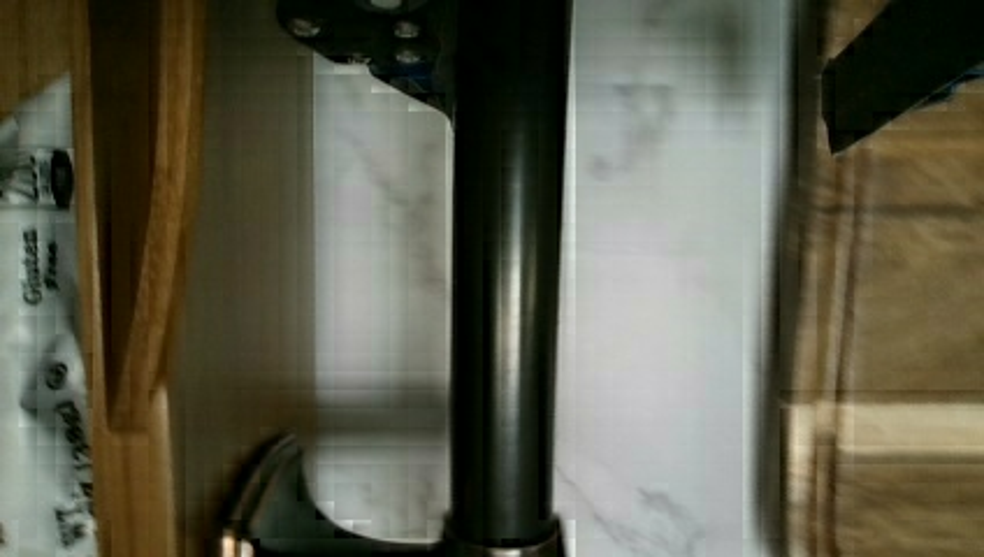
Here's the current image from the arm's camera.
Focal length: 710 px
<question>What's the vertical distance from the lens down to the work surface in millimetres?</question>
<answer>214 mm.</answer>
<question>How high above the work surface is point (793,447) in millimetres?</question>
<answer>15 mm.</answer>
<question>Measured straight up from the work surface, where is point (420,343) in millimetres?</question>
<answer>0 mm.</answer>
